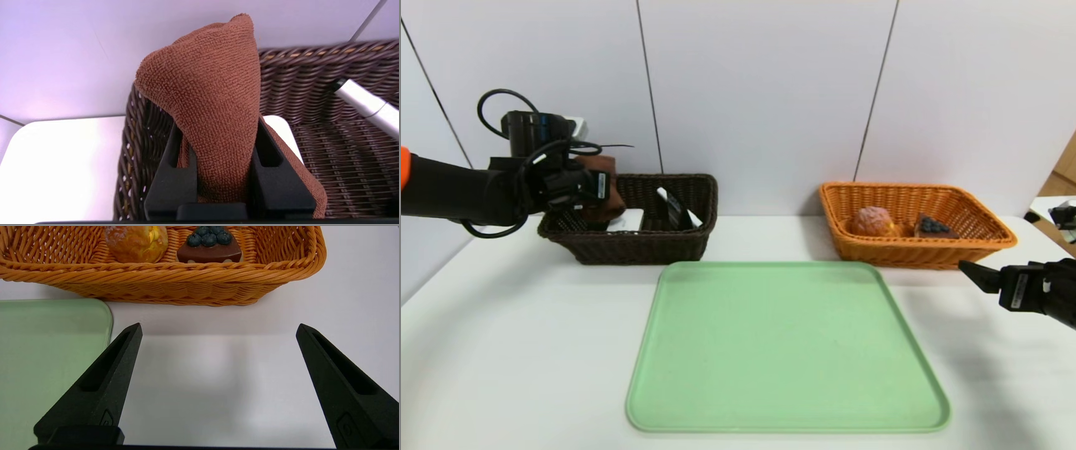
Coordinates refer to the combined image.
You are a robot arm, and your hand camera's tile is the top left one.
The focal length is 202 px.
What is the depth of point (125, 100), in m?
0.237
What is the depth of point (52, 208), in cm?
22.8
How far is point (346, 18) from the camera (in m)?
0.142
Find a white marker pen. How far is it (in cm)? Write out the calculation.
Location: (367, 107)
Opposite edges: (365, 117), (380, 98)
Apparent span = √((380 - 365)² + (117 - 98)²) = 24 px
True span ≈ 1.8 cm
Distance = focal length × true span / apparent span = 202 × 1.8 / 24 = 15.2 cm
